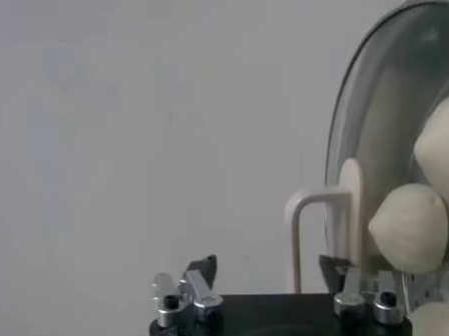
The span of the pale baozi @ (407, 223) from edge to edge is 6.4 cm.
